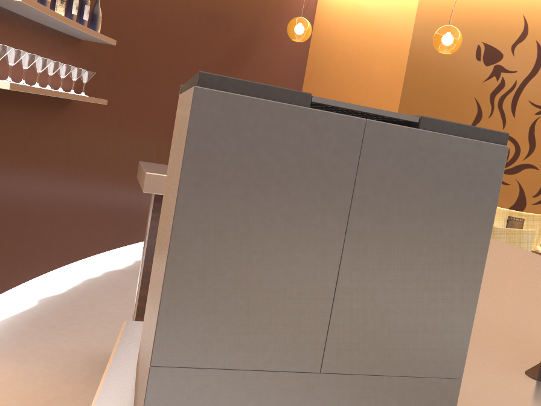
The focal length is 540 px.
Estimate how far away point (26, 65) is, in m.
2.886
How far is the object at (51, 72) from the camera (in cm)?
325.5
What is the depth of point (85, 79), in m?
3.652
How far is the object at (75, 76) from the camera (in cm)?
356.5
